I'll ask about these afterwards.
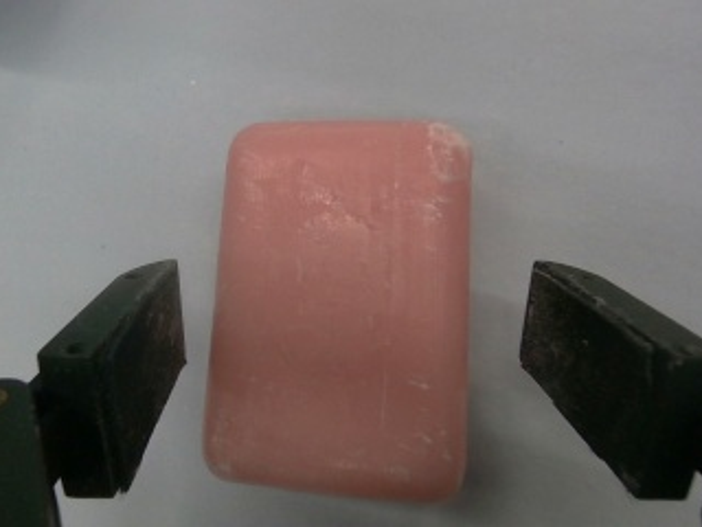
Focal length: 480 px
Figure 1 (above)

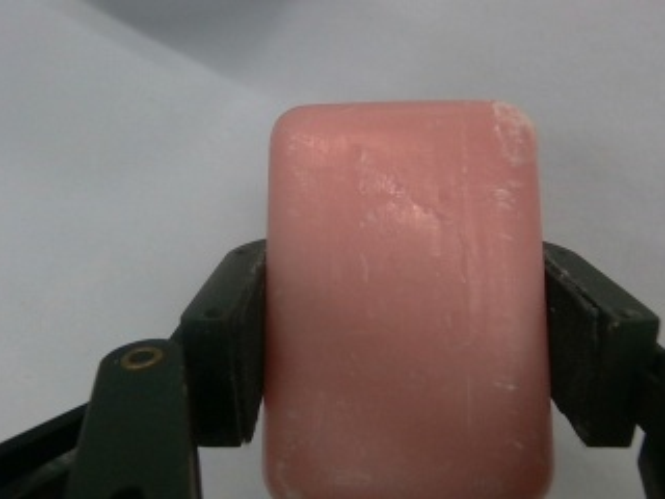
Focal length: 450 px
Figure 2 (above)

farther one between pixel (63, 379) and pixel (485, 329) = Pixel (63, 379).
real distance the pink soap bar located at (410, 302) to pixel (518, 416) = 1.0 inches.
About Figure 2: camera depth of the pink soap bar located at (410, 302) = 2.9 inches.
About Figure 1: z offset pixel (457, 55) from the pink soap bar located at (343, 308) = 1.3 inches.
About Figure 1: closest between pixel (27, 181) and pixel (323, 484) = Pixel (323, 484).
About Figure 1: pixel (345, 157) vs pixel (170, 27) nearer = Pixel (345, 157).
